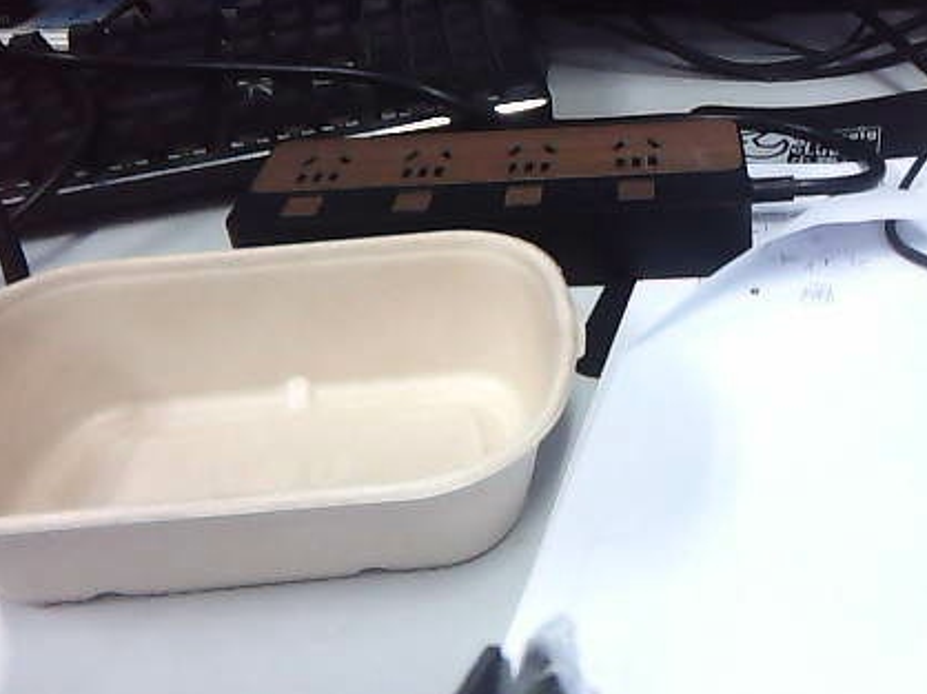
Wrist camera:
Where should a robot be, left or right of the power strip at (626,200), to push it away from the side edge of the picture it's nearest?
right

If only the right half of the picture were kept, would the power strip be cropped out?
no

